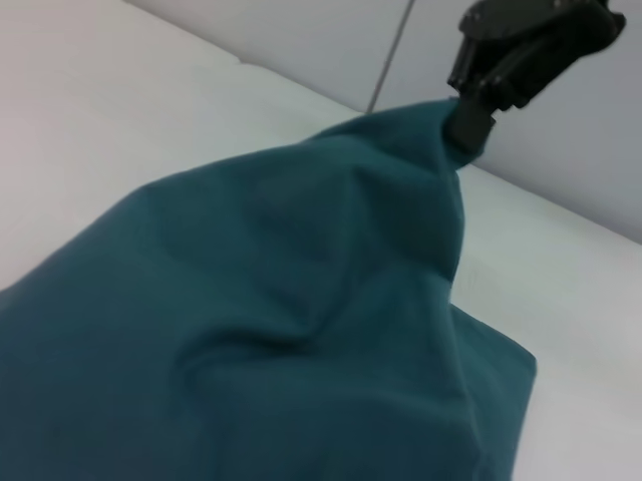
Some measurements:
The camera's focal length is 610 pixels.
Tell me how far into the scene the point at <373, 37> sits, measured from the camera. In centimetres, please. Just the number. 71.3
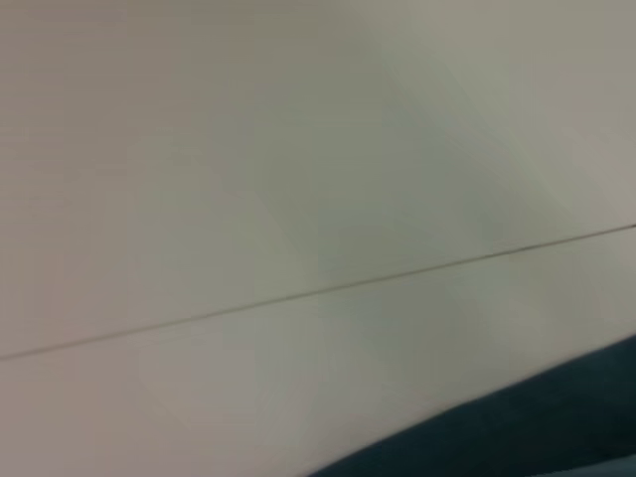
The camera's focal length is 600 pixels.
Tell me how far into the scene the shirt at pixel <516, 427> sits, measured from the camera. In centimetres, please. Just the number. 31.8
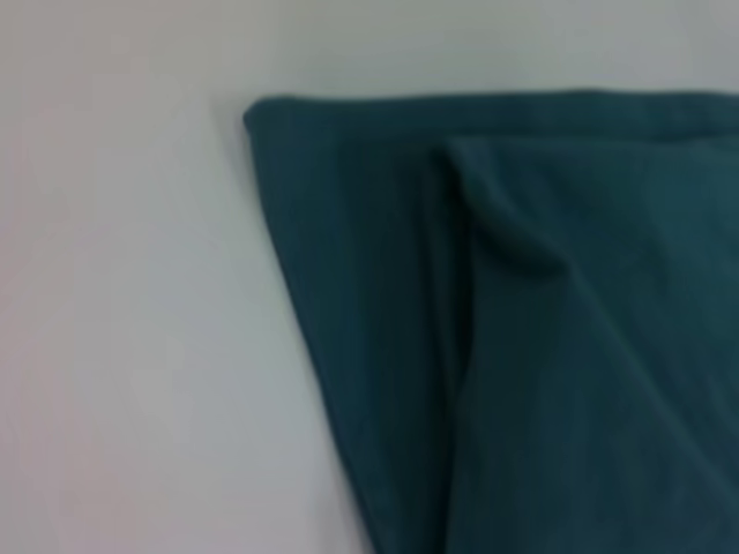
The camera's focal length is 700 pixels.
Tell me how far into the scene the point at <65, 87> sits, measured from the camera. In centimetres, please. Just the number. 25.2
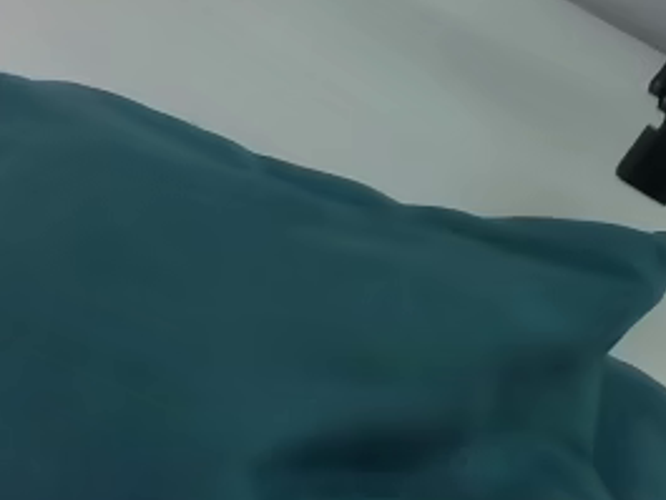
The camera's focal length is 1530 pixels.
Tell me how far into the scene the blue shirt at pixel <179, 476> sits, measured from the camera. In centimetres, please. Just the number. 34.0
